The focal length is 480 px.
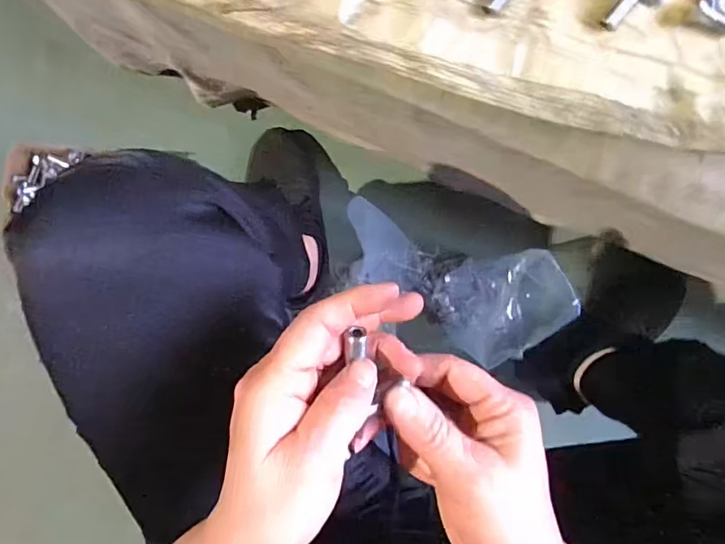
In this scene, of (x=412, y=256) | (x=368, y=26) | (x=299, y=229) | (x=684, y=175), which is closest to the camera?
(x=368, y=26)

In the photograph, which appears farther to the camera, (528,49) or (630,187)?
(630,187)

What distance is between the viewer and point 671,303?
2.121 ft

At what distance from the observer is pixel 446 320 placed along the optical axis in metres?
0.65

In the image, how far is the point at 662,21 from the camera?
14.27 inches

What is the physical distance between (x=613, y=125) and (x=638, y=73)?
44 mm

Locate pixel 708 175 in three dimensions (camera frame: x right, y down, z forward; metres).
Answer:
(0.257, -0.072, 0.367)

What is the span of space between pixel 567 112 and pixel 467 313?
33.7 cm

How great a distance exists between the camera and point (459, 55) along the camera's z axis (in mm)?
335

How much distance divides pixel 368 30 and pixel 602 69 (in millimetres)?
167

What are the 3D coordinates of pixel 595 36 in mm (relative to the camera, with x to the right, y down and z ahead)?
(166, -168, 347)

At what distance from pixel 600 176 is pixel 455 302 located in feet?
0.94

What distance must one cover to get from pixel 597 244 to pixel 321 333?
56.4 cm

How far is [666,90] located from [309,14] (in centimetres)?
25.5

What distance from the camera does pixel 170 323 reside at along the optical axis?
259 millimetres

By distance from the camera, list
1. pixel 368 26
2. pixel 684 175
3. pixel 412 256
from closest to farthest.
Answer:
pixel 368 26 < pixel 684 175 < pixel 412 256

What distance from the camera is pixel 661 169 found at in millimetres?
365

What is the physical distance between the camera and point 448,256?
649 mm

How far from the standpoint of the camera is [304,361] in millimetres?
209

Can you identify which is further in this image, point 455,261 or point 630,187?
point 455,261

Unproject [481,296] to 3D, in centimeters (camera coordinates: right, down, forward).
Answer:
(15.3, 3.2, 62.6)

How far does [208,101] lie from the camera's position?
1.909 ft

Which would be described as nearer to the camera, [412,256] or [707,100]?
[707,100]
